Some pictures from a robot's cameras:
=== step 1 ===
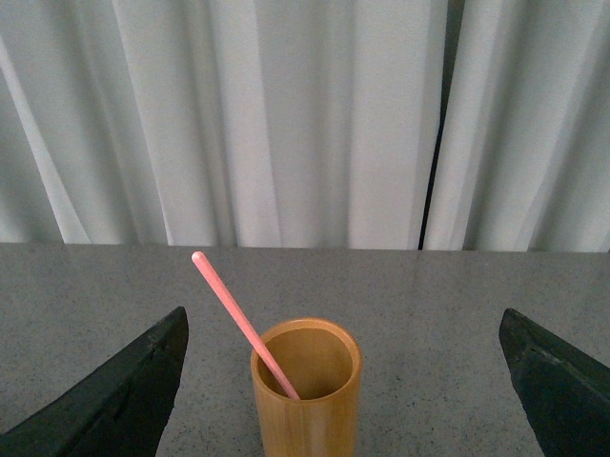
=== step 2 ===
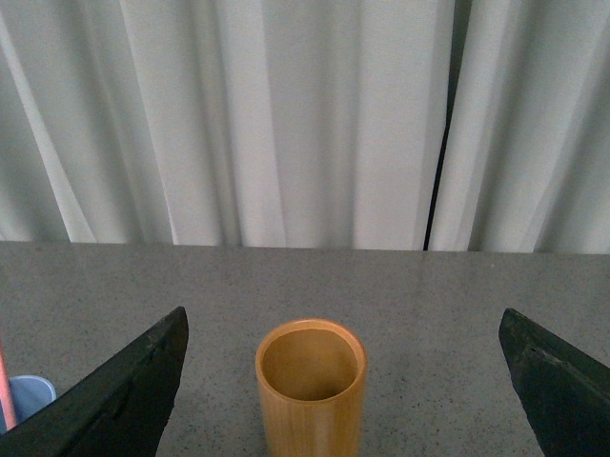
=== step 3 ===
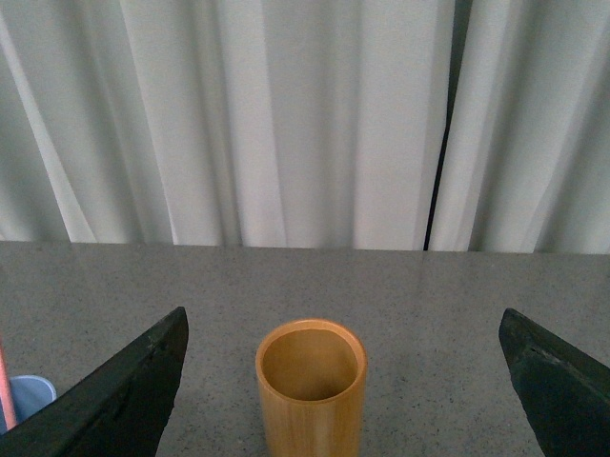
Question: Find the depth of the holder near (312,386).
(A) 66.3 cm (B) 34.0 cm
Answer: B

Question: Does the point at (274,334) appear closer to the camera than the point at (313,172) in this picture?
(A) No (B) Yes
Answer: B

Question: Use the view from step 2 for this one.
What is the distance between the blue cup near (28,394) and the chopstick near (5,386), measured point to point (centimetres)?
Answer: 2.3 cm

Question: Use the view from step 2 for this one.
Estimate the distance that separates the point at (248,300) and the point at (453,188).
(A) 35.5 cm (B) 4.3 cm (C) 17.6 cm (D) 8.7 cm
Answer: A

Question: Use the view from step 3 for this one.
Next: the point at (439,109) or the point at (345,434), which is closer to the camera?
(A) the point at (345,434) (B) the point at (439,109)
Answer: A

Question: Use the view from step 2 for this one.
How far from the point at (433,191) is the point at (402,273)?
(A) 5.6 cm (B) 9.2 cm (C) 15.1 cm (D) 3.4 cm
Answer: C

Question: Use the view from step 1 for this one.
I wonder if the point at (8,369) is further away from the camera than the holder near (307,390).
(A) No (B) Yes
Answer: B

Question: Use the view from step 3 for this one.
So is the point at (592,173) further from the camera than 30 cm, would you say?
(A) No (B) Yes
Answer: B

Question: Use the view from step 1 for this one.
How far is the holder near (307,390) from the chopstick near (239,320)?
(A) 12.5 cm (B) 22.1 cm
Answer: A

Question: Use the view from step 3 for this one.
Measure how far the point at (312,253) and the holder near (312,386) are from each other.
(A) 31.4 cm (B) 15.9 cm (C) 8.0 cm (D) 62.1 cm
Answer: A

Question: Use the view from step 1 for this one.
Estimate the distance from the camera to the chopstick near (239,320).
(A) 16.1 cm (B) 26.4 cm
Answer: B

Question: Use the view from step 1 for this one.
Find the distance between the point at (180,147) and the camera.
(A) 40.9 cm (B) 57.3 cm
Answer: B

